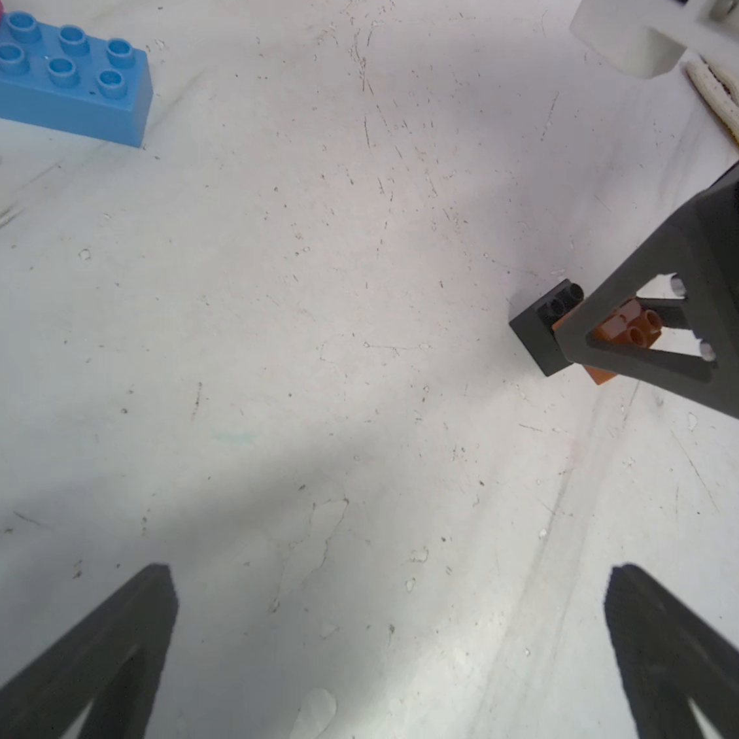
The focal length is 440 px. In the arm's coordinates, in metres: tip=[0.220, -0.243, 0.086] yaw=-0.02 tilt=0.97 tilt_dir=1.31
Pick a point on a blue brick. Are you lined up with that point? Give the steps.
Blue brick: at (64, 80)
Going straight down, the gripper lands at: (332, 584)
Error right in the picture ≈ -0.116 m
Error up in the picture ≈ 0.156 m
Picture right, in the arm's axes = (cos(yaw), sin(yaw)) = (cos(-0.02), sin(-0.02)) = (1.000, -0.020)
Picture up, in the arm's axes = (-sin(yaw), cos(yaw)) = (0.020, 1.000)
Move = error right × picture right + error up × picture up = -0.116 × (1.000, -0.020) + 0.156 × (0.020, 1.000) = (-0.113, 0.158) m
Goal = tip + move = (0.220, -0.243) + (-0.113, 0.158) = (0.107, -0.085) m
Distance to move = √((-0.113)² + 0.158²) = 0.194 m
Lined up (within 0.02 m)? 0.194 ≥ 0.02, so no
